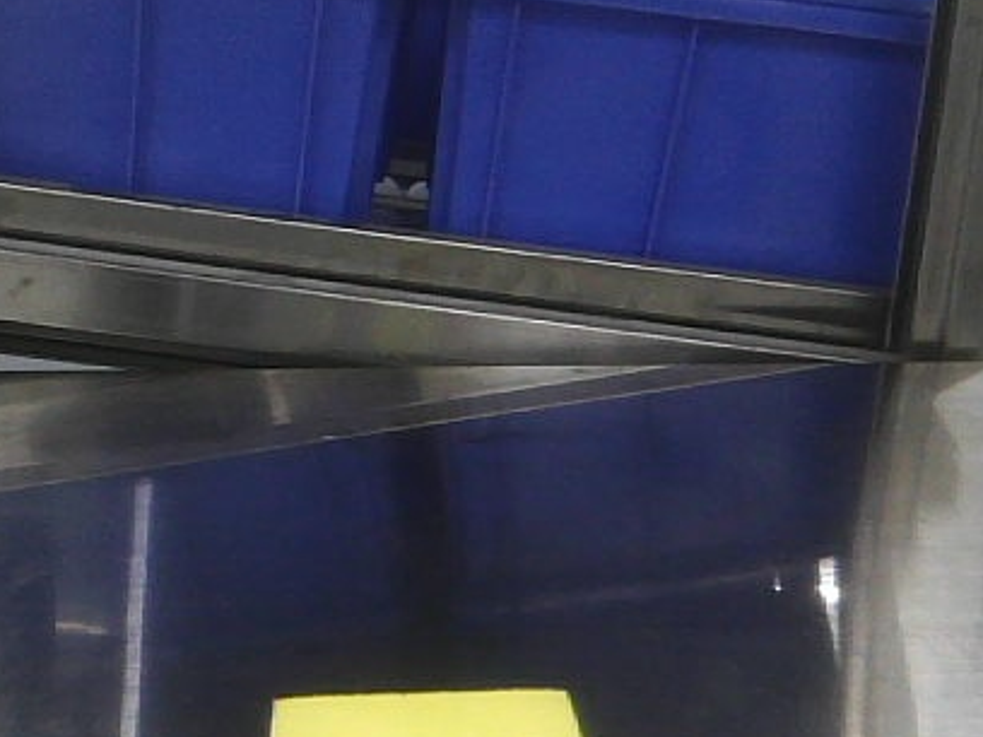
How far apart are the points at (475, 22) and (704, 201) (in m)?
0.169
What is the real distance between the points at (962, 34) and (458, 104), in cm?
27.1
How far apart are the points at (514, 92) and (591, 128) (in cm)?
5.1
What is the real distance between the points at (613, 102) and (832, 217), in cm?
14.8
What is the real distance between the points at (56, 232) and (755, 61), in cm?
41.4
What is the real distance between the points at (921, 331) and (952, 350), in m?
0.020
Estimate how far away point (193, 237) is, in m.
0.687
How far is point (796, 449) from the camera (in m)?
0.764
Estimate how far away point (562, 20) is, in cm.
66.9
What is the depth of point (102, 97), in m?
0.694
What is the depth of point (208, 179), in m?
0.709
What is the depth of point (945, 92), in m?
0.612
